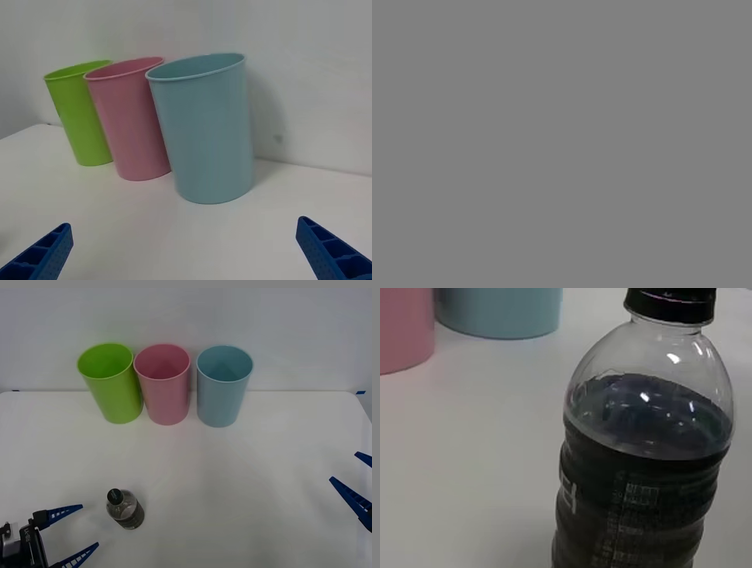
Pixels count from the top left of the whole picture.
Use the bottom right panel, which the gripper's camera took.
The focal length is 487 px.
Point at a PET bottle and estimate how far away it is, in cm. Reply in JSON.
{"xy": [641, 473], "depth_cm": 17.5}
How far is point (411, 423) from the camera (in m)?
0.386
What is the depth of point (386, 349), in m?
0.436
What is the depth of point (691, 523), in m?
0.199
